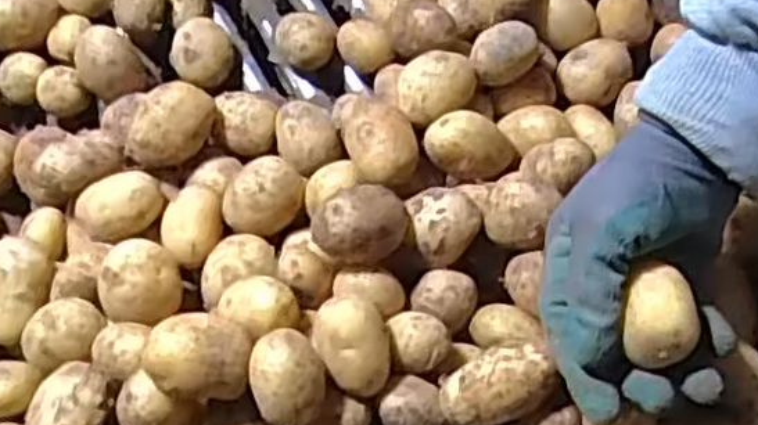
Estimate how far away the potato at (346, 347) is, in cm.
47.7
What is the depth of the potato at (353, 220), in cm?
49.8
